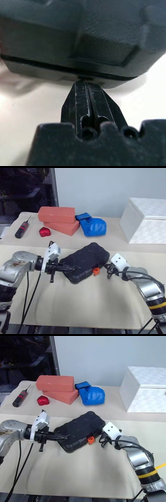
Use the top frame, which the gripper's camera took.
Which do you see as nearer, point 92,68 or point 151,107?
point 92,68

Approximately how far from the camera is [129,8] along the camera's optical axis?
6.8 centimetres

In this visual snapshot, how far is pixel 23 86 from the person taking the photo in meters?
0.11

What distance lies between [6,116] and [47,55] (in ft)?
0.20

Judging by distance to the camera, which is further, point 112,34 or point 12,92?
point 12,92

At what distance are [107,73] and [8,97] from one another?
7.6 centimetres

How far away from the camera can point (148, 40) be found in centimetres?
6.8

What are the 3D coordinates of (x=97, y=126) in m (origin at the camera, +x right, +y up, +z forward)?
(0.007, -0.019, 0.061)

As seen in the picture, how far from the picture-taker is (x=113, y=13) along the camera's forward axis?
0.07 meters

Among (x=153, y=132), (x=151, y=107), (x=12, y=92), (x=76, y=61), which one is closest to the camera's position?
(x=153, y=132)

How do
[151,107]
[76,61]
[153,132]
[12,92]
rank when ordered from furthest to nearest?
[151,107] → [12,92] → [76,61] → [153,132]

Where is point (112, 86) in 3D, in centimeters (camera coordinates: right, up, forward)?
(2.3, -0.3, 11.1)

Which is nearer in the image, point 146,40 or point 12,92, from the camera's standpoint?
point 146,40

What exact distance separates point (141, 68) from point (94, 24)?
43 mm

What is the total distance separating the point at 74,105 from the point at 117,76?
0.139ft

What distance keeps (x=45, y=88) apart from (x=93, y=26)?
6.9 centimetres

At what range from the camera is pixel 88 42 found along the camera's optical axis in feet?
0.22

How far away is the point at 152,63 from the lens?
82 mm

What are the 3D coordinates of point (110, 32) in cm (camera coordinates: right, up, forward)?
(1.3, 2.3, 6.4)

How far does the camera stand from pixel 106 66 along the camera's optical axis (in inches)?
3.05

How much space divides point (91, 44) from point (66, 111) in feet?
0.12

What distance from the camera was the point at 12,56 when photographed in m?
0.07

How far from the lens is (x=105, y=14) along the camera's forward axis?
0.06m
